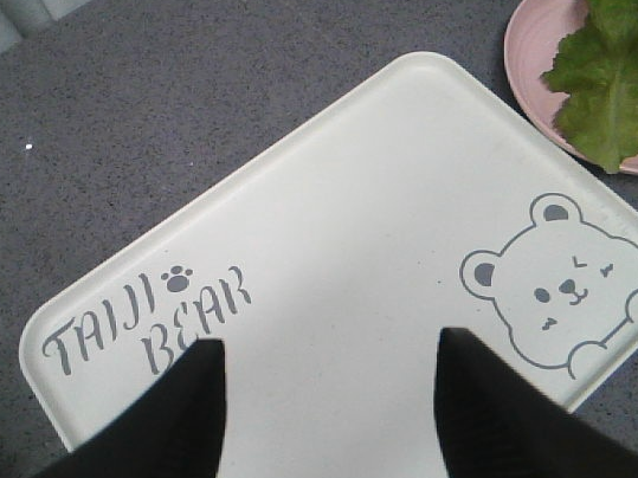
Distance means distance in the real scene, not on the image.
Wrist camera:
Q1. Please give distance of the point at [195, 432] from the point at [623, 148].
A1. 40.9 cm

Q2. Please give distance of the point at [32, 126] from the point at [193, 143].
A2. 13.4 cm

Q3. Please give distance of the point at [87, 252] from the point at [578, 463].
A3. 40.4 cm

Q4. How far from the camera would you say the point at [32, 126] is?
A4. 47.4 cm

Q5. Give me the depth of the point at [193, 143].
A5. 45.8 cm

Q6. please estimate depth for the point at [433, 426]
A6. 35.8 cm

